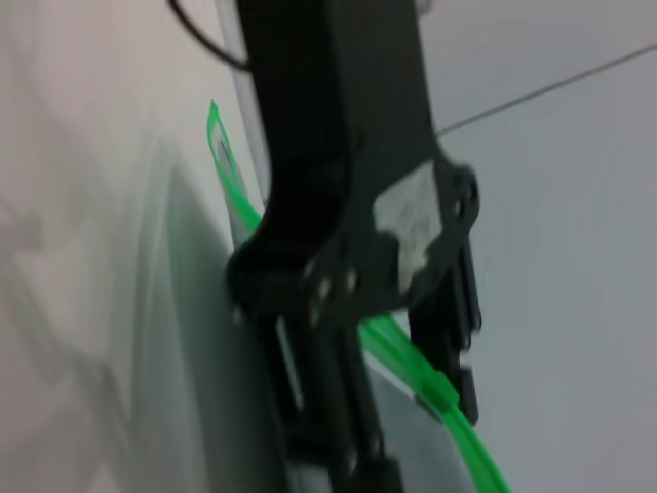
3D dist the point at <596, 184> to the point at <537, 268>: 8.0 centimeters.
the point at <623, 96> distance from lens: 49.8 centimeters.
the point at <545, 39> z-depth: 52.8 centimeters.
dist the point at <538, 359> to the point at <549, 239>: 9.4 centimeters.
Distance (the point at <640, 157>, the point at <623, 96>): 5.3 centimeters.
